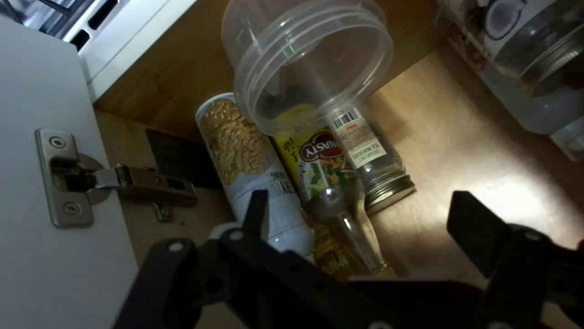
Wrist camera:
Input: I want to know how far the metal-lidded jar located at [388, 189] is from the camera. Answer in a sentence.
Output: The camera sees the metal-lidded jar located at [388, 189] at a depth of 0.359 meters.
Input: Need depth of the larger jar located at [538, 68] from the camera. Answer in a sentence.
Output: The range from the camera to the larger jar located at [538, 68] is 0.252 meters.
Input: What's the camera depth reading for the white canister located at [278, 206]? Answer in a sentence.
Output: The z-distance from the camera to the white canister located at [278, 206] is 0.272 meters.
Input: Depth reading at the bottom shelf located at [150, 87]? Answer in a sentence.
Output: The range from the camera to the bottom shelf located at [150, 87] is 0.267 meters.
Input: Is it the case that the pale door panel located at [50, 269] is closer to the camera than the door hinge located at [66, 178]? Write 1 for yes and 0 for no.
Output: 1
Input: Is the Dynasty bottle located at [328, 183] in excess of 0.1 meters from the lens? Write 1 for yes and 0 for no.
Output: 1
